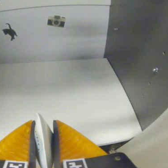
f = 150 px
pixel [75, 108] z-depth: 28.8 centimeters
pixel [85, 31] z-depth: 37.6 centimeters
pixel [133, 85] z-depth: 29.0 centimeters
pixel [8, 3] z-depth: 27.3 centimeters
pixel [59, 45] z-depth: 39.3 centimeters
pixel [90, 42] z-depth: 40.4 centimeters
